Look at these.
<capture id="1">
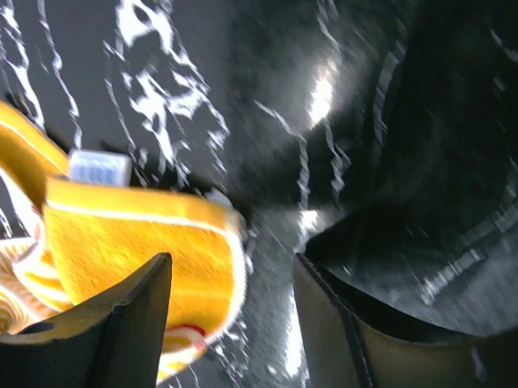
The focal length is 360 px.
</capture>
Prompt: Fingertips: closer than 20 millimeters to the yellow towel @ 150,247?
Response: No.

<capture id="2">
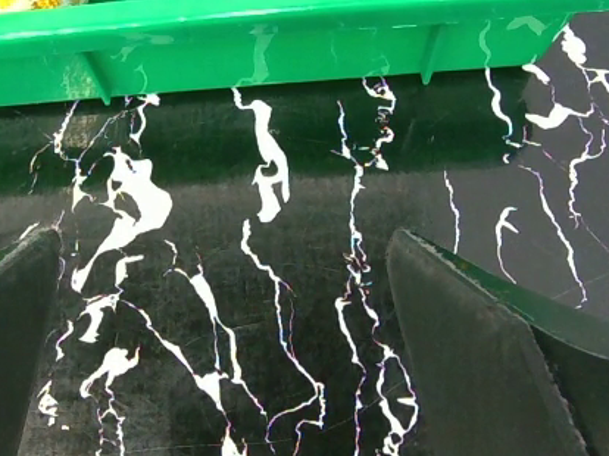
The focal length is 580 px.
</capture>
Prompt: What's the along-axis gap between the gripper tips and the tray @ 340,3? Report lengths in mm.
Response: 70 millimeters.

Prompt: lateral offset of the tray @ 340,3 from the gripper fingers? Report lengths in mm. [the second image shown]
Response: Right 36 millimeters.

